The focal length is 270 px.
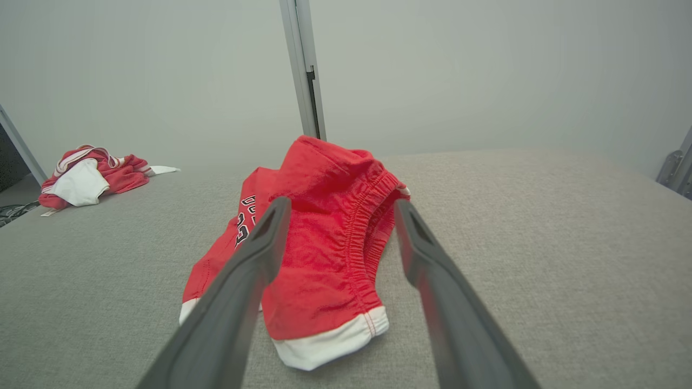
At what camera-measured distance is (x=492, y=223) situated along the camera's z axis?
0.278m

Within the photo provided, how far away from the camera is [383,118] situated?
0.717 meters

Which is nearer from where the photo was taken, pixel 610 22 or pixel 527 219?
pixel 527 219

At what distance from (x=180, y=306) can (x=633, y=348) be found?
1.141ft

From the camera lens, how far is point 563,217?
0.913 ft

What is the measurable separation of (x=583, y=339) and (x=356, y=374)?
15.9 centimetres

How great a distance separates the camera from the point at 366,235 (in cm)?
24.3

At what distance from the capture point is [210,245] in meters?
0.291

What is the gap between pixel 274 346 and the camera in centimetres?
19.4

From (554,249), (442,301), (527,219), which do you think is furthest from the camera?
(527,219)

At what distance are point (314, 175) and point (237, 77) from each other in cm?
62.5

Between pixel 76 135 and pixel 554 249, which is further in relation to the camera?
pixel 76 135

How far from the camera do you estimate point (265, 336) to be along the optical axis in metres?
0.200

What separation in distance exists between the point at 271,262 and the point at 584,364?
21.5 centimetres

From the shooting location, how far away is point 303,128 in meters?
0.752

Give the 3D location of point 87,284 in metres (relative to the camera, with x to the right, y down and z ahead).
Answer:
(-0.267, 0.097, 0.262)

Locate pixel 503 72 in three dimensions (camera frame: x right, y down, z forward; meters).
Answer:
(0.383, -0.288, 0.628)

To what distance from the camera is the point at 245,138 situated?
0.783 m

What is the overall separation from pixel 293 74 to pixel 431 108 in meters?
0.368

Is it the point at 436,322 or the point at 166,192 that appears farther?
the point at 166,192

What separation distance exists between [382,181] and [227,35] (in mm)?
658

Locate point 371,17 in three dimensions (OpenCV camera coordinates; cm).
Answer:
(6.1, -40.1, 60.3)

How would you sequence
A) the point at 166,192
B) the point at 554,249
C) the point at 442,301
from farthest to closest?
the point at 166,192, the point at 554,249, the point at 442,301
